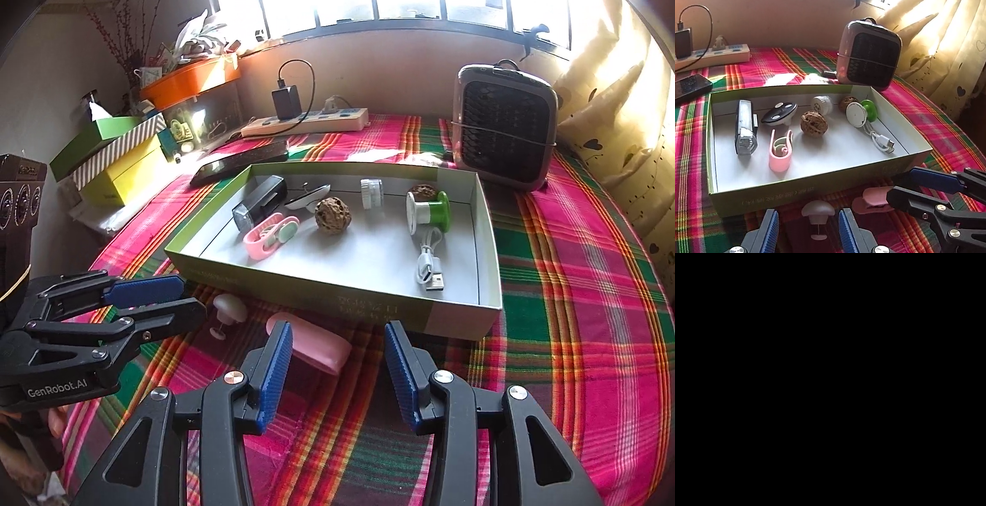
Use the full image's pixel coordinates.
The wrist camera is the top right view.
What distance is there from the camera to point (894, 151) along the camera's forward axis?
246 millimetres

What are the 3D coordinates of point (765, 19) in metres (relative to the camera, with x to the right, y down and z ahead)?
(-0.172, -0.318, 0.474)

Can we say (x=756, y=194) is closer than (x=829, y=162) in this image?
Yes

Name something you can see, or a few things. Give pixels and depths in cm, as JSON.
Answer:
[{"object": "small heater", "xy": [867, 52], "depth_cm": 33.1}, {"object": "bike light", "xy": [745, 127], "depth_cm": 17.3}, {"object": "pink case", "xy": [870, 201], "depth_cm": 14.9}, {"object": "shallow green-rimmed white box", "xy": [808, 193], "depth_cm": 14.9}, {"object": "walnut", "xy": [813, 123], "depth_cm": 21.4}, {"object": "black fob", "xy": [779, 113], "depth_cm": 21.9}]

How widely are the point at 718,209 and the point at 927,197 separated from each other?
0.511ft

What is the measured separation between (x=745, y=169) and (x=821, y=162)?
0.078 meters

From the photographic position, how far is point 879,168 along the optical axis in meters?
0.176

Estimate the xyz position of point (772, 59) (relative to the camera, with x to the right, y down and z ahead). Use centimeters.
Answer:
(-13.0, -16.3, 42.4)

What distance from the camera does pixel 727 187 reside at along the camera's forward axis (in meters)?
0.144

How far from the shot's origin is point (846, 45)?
32.5 cm

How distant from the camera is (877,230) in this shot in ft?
0.501

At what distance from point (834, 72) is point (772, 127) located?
0.226 meters

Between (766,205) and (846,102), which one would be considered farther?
(846,102)

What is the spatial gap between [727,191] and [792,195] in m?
0.052

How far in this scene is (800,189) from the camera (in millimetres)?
140

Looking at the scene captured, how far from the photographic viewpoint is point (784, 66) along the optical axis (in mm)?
398

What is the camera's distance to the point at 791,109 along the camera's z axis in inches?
8.71

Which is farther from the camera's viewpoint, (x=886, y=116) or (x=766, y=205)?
(x=886, y=116)
